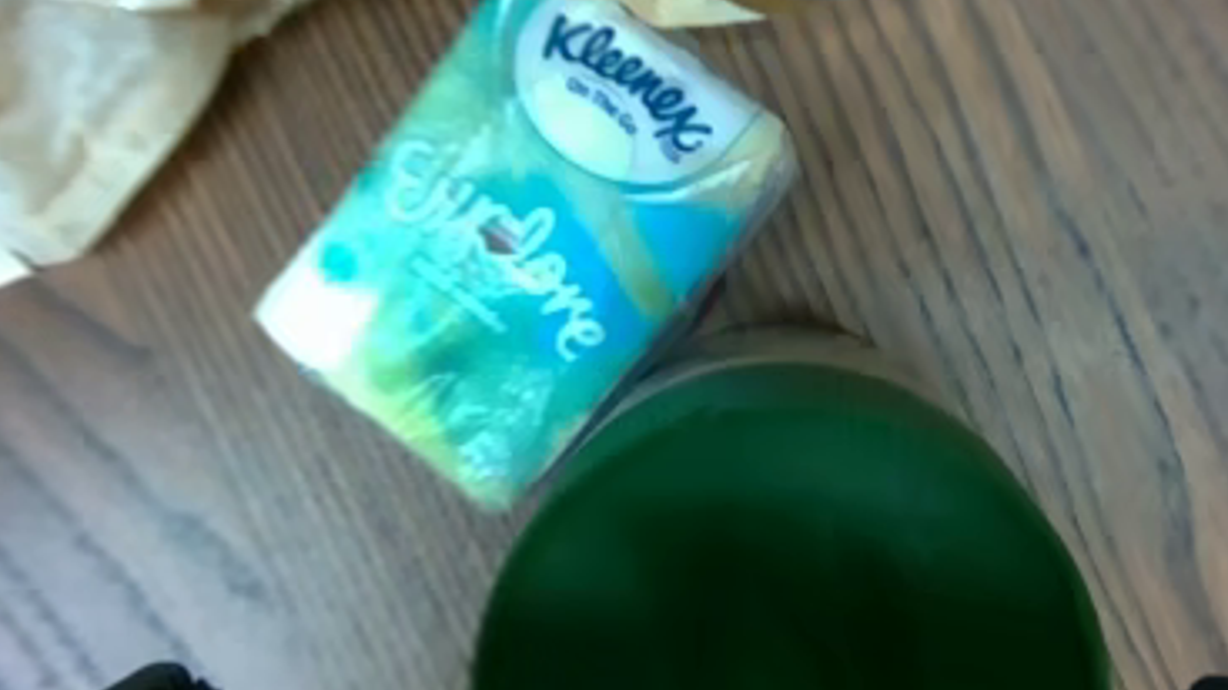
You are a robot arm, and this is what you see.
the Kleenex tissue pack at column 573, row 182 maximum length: 7.3cm
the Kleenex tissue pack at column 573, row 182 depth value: 16.2cm
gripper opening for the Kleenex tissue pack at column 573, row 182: 5.0cm
